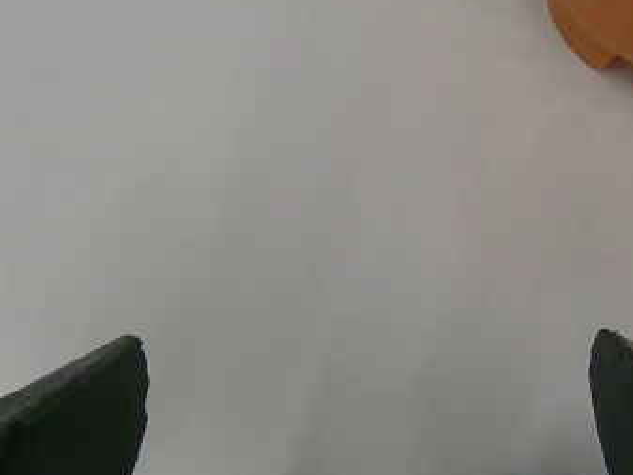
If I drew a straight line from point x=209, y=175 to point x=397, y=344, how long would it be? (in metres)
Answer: The 3D distance between point x=209, y=175 and point x=397, y=344 comes to 0.101 m.
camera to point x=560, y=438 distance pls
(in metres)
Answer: Point x=560, y=438 sits 0.249 m from the camera.
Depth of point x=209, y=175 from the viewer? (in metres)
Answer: From where the picture was taken, point x=209, y=175 is about 0.298 m away.
